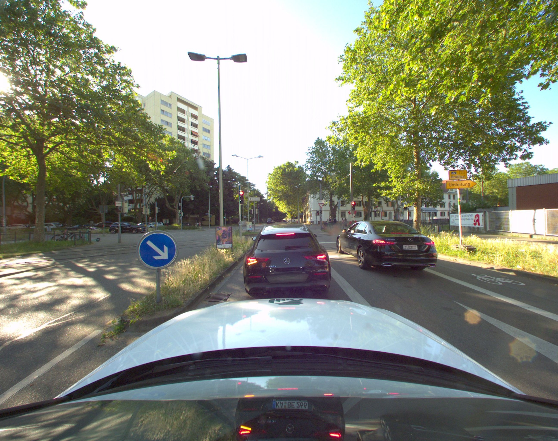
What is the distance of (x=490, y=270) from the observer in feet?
20.1

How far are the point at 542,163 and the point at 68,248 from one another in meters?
130

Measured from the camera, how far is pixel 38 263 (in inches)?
339

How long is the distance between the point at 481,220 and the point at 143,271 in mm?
24423

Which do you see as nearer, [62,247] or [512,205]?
[62,247]

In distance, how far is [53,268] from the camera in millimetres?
7611

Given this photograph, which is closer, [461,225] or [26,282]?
[26,282]

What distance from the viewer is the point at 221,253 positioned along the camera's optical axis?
770 cm

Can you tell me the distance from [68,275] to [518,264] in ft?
44.3

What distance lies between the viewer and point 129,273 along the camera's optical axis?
6.60 metres

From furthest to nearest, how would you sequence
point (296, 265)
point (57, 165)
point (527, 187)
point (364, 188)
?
point (364, 188), point (527, 187), point (57, 165), point (296, 265)

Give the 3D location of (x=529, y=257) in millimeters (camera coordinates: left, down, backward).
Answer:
(-8180, 1255, -6915)

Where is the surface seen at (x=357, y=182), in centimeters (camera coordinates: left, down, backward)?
(-1197, -587, -3329)

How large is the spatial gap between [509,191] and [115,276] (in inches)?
1225

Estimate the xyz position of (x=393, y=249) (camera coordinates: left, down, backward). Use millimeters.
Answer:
(-2826, 772, -5339)

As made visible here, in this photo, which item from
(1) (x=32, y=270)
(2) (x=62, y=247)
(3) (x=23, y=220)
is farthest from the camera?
(3) (x=23, y=220)

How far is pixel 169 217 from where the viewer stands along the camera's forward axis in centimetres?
5283

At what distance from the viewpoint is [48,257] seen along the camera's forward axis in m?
9.96

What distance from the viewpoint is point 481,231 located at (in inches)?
710

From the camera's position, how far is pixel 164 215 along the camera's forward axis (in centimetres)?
5254

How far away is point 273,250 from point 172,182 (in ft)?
126

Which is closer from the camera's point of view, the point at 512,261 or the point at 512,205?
the point at 512,261

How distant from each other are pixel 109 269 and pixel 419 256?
31.6ft
